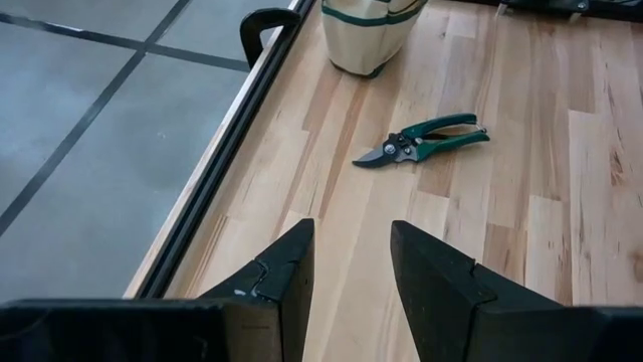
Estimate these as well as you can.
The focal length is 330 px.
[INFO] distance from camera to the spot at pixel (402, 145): 0.4 meters
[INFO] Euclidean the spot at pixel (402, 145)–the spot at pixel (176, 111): 1.5 meters
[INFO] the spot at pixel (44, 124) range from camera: 1.6 meters
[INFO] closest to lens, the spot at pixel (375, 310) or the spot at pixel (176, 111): the spot at pixel (375, 310)
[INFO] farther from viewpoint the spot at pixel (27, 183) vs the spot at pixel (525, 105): the spot at pixel (27, 183)
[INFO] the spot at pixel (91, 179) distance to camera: 1.5 meters
